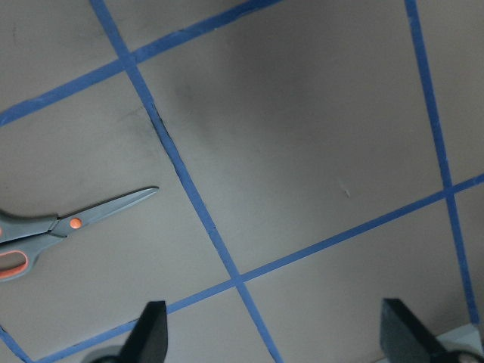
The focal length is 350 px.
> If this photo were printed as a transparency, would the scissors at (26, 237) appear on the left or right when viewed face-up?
Left
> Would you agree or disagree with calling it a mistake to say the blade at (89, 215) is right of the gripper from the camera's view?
Agree
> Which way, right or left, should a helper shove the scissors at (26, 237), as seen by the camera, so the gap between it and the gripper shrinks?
Right
